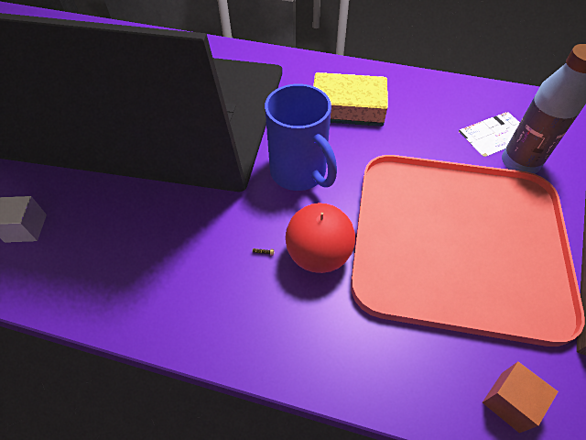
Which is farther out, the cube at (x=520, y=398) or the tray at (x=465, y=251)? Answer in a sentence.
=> Of the cube at (x=520, y=398) and the tray at (x=465, y=251), the more distant from the viewpoint is the tray.
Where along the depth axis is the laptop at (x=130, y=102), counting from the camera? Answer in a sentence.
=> The image puts the laptop at (x=130, y=102) at a depth of 39.8 cm.
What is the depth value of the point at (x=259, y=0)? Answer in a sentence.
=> The point at (x=259, y=0) sits 154.3 cm from the camera.
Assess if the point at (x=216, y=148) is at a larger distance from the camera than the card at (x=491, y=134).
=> no
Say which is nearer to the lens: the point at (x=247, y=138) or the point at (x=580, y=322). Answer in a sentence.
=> Between the point at (x=247, y=138) and the point at (x=580, y=322), the lens is nearest to the point at (x=580, y=322).
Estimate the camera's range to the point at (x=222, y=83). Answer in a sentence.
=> The depth of the point at (x=222, y=83) is 62.1 cm.
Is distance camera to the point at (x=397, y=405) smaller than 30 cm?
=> no
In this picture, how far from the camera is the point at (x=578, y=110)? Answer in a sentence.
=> By my estimate, the point at (x=578, y=110) is 45.1 cm from the camera.
